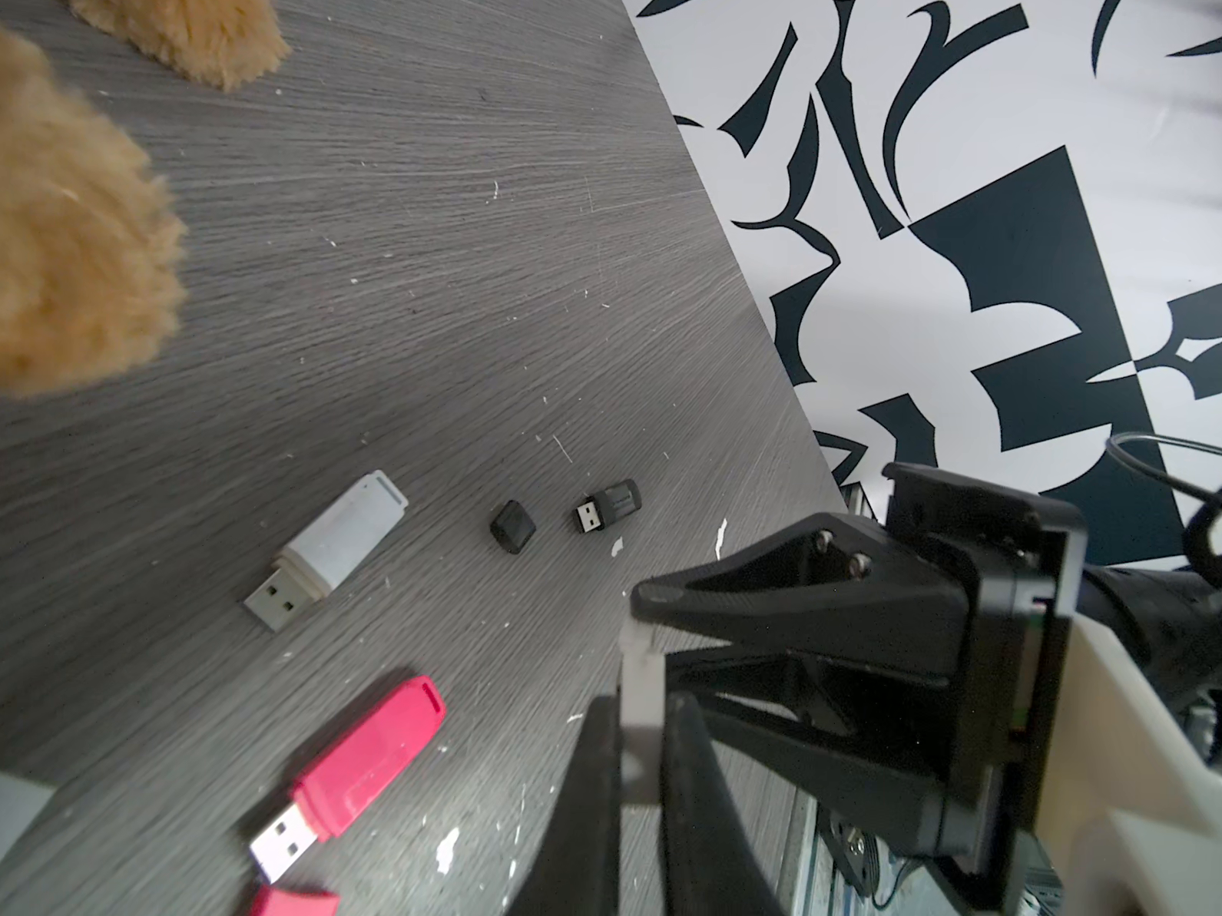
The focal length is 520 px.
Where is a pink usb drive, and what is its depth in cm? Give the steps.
Location: (355, 770)
Endpoints: (323, 755), (371, 803)
Apparent size = √((371 − 323)² + (803 − 755)²) = 68 px
Real size ≈ 1.9 cm
Depth = focal length × real size ÷ apparent size = 520 × 1.9 ÷ 68 = 14.5 cm
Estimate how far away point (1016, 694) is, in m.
0.12
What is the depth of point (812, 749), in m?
0.13
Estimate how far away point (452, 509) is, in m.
0.20
